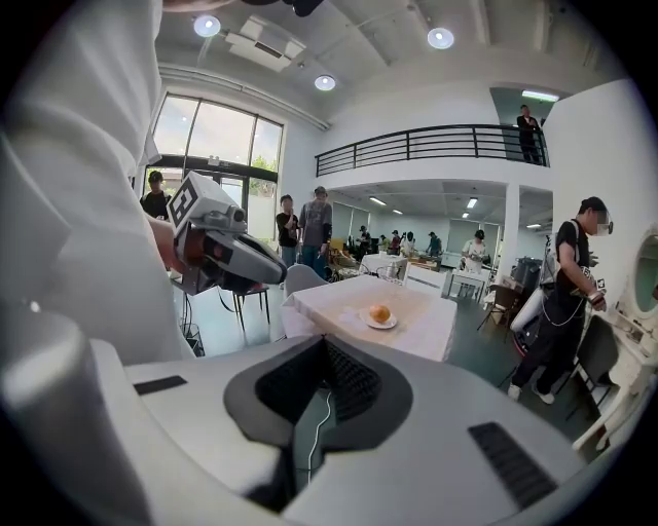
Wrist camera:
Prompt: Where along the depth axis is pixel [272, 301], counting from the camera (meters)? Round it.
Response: 2.2 meters.

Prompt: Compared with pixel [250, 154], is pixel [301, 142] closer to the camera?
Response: No.

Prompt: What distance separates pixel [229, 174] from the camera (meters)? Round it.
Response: 3.3 meters.

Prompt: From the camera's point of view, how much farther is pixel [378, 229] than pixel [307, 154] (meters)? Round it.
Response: 2.4 meters.

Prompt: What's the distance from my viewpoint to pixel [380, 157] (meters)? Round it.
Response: 3.5 meters.

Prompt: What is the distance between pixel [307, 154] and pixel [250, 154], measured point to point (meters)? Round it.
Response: 2.0 meters.

